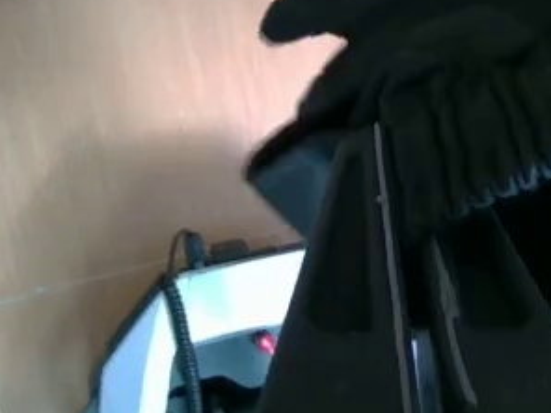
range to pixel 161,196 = 1.129 meters
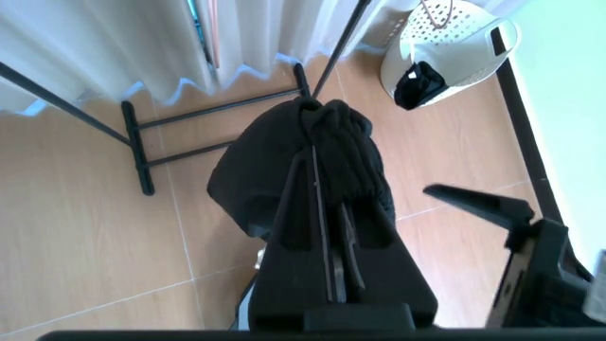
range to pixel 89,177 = 1.253 meters
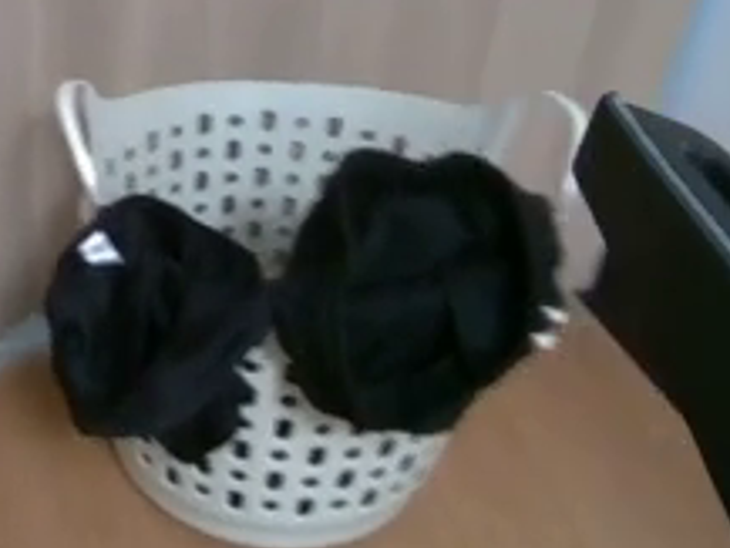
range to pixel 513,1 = 1.157 meters
